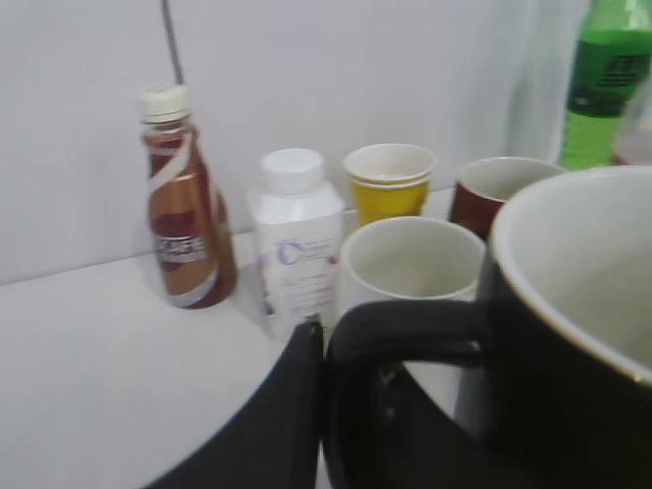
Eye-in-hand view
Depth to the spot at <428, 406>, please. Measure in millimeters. Maybe 82 mm.
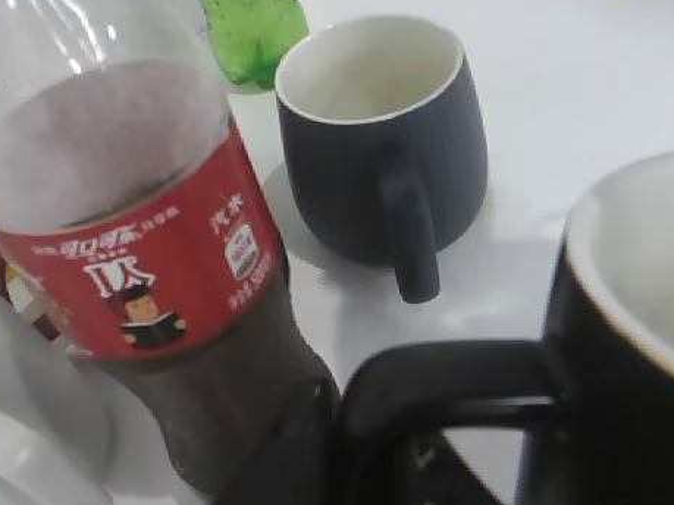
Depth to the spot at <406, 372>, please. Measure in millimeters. Maybe 88 mm.
